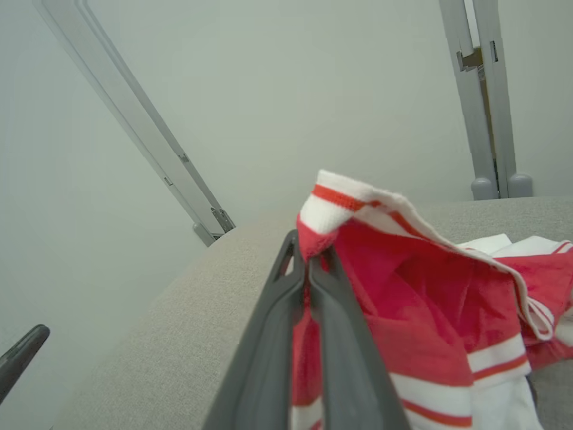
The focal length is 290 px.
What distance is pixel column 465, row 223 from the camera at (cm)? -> ~36.0 centimeters
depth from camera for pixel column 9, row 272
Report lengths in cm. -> ~81.2 centimeters
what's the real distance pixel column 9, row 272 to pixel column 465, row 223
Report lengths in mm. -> ~1099 millimeters
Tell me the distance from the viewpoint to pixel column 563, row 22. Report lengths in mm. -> ~404 millimeters
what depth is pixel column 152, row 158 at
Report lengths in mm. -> ~1113 millimeters
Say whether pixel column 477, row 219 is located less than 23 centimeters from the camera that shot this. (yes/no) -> No
